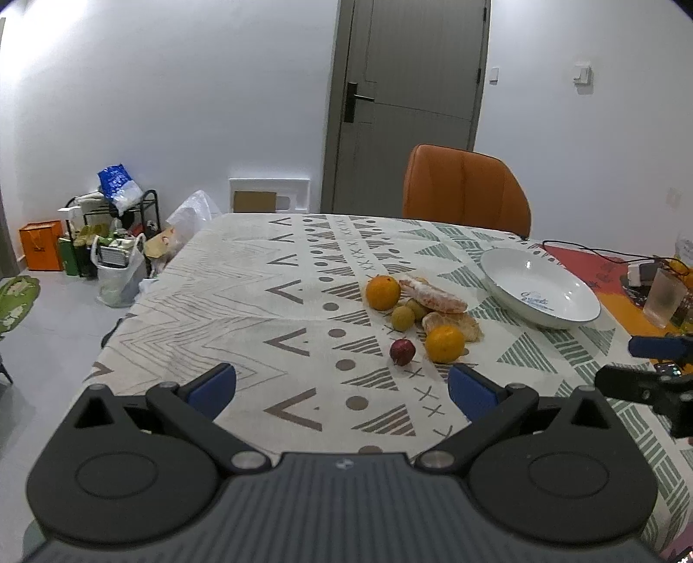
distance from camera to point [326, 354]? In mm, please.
302 millimetres
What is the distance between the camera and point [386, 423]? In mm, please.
237 millimetres
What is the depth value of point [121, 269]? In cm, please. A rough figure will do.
138 centimetres
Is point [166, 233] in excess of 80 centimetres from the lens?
yes
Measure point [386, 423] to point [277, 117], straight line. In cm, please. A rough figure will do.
173 centimetres
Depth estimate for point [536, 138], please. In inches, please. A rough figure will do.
47 inches
